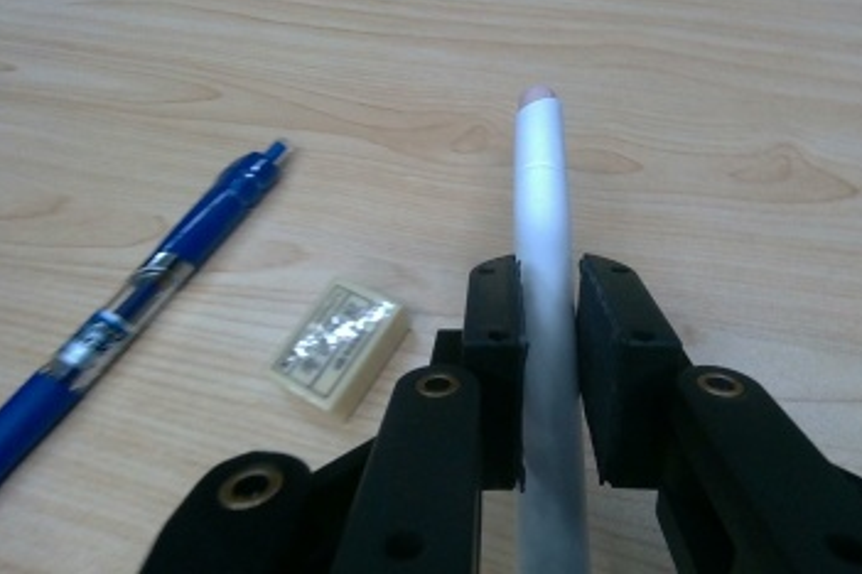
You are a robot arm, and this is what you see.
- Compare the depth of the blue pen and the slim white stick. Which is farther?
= blue pen
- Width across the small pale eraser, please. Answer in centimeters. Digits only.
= 2.4
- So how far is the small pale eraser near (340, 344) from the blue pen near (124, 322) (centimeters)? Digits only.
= 6.5
